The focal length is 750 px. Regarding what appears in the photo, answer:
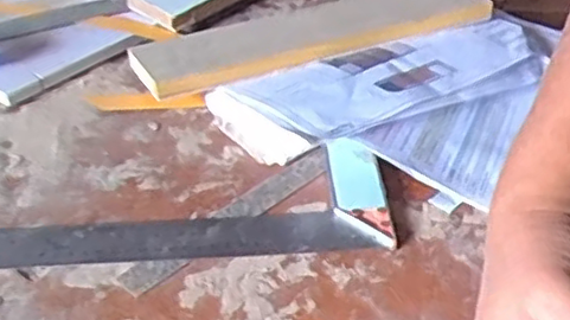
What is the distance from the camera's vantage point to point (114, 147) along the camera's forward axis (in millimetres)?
602

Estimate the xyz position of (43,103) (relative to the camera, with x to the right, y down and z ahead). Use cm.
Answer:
(-20.7, -4.8, 64.5)

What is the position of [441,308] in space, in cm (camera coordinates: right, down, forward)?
(10.0, 9.5, 47.8)

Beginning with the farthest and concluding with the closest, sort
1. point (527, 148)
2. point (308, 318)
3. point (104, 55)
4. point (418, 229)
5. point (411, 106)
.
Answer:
point (104, 55), point (411, 106), point (418, 229), point (308, 318), point (527, 148)

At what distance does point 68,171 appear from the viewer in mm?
578

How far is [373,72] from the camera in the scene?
634 millimetres

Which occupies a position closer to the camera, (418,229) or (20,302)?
(20,302)

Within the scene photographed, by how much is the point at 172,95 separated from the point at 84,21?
0.166 m

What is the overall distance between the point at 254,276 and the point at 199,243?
0.048 m

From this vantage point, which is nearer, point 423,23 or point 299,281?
point 299,281

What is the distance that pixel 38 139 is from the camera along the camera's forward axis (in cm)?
61.5

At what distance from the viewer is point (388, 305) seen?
48.2 centimetres

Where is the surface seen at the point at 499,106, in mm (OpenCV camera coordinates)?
(183, -46, 641)

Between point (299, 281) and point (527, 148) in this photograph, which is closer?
point (527, 148)

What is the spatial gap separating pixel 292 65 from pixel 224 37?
0.250ft

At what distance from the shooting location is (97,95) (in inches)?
25.94

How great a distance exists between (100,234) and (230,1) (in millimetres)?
331

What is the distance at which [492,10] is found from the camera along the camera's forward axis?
72.1cm

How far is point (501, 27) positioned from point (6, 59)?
0.461 metres

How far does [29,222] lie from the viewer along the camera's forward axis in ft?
1.762

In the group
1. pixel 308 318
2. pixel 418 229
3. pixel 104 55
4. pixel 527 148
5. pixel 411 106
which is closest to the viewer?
pixel 527 148

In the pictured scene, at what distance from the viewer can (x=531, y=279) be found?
0.370 meters

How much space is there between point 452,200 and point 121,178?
0.250 m
